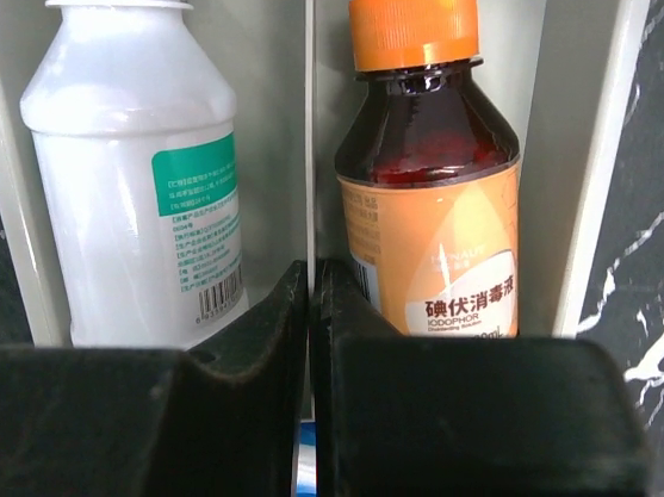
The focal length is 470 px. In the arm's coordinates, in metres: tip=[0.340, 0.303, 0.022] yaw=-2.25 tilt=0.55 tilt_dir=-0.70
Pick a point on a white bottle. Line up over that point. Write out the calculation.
White bottle: pixel (129, 106)
Going straight down, the gripper lands at: (315, 262)
Error right in the image ~ -0.037 m
Error up in the image ~ 0.054 m
Image right, in the arm's axes = (cos(yaw), sin(yaw)) = (cos(-2.25), sin(-2.25)) = (-0.628, -0.778)
Image up, in the arm's axes = (-sin(yaw), cos(yaw)) = (0.778, -0.628)
Move = error right * image right + error up * image up = -0.037 * (-0.628, -0.778) + 0.054 * (0.778, -0.628) = (0.065, -0.005) m
Target = tip + move = (0.340, 0.303) + (0.065, -0.005) = (0.405, 0.298) m
Distance to move = sqrt(0.065**2 + (-0.005)**2) = 0.065 m
Already lined up (within 0.02 m)? 0.065 >= 0.02, so no
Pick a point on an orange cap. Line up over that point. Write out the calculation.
Orange cap: pixel (415, 25)
Going straight down, the gripper lands at: (315, 262)
Error right in the image ~ 0.022 m
Error up in the image ~ 0.070 m
Image right, in the arm's axes = (cos(yaw), sin(yaw)) = (cos(-2.25), sin(-2.25)) = (-0.628, -0.778)
Image up, in the arm's axes = (-sin(yaw), cos(yaw)) = (0.778, -0.628)
Move = error right * image right + error up * image up = 0.022 * (-0.628, -0.778) + 0.070 * (0.778, -0.628) = (0.041, -0.061) m
Target = tip + move = (0.340, 0.303) + (0.041, -0.061) = (0.381, 0.242) m
Distance to move = sqrt(0.041**2 + (-0.061)**2) = 0.073 m
Already lined up (within 0.02 m)? 0.073 >= 0.02, so no
